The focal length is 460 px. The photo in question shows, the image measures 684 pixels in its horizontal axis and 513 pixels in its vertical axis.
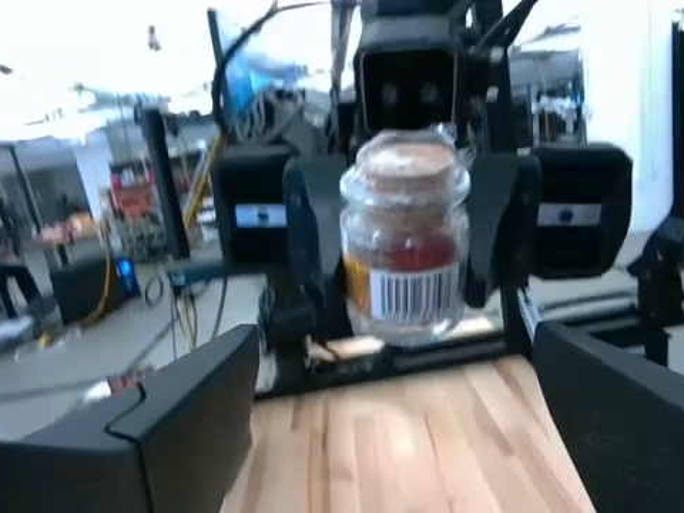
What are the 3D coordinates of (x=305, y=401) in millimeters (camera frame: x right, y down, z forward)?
(-55, 220, 702)

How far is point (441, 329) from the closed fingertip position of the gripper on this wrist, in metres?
0.04

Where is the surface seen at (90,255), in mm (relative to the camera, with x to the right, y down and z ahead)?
(-2610, -6, 4850)

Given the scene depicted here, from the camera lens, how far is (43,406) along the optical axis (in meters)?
2.92

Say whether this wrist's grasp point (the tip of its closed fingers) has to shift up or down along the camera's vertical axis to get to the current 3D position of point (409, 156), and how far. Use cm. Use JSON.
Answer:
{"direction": "up", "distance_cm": 4.8}

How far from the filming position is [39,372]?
3492 mm

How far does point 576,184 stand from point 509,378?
526 mm

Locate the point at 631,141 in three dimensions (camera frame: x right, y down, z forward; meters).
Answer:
(2.362, -0.933, 3.672)

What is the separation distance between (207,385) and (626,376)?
70mm

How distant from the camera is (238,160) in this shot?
21.4cm

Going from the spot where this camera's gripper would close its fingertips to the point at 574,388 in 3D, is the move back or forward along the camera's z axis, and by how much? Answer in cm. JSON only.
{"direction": "back", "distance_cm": 2.1}

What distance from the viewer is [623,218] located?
19.3 centimetres

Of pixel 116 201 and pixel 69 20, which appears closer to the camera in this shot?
pixel 69 20

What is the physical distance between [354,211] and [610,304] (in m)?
0.80

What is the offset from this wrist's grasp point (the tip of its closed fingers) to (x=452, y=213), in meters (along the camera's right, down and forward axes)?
(0.018, -0.032, 0.022)

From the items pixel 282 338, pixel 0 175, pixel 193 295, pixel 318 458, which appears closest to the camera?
pixel 318 458

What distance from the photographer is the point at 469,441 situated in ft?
1.77

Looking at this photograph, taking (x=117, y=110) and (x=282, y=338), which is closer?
(x=282, y=338)

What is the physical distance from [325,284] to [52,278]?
4977 millimetres

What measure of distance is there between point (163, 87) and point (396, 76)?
4.88 meters

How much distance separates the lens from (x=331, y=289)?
0.15m

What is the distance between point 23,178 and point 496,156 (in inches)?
216.16

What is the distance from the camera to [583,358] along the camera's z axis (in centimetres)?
8.5

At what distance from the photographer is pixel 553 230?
0.665 feet

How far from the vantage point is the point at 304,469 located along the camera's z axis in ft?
1.79

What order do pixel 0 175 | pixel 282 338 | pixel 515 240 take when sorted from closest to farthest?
pixel 515 240 → pixel 282 338 → pixel 0 175
